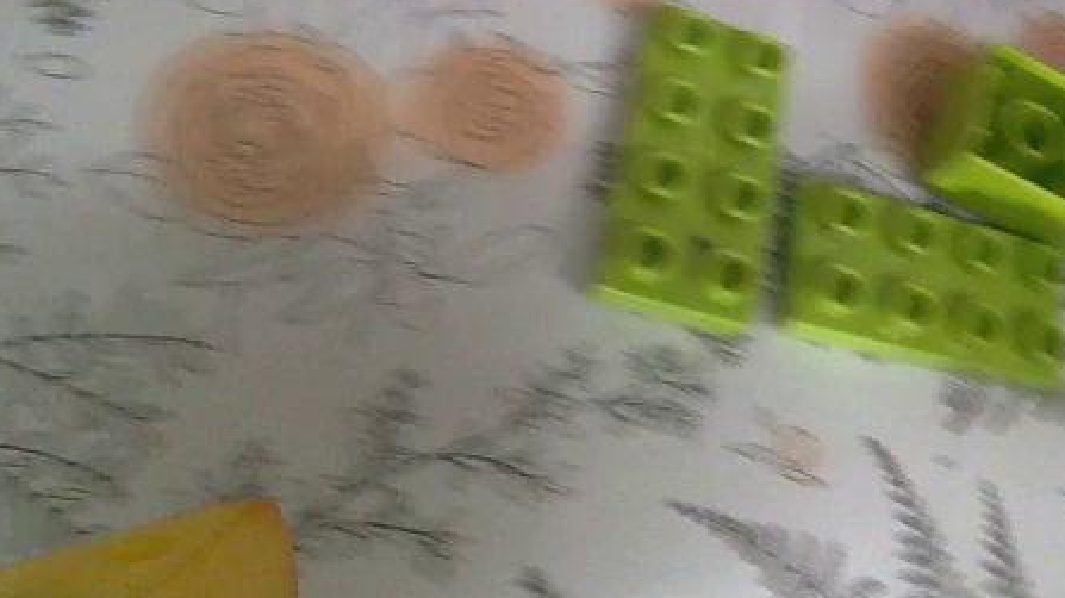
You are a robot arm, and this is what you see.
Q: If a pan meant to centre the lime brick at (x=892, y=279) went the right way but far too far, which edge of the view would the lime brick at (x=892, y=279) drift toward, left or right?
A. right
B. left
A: B
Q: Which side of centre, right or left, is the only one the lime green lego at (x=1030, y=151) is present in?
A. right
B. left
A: A
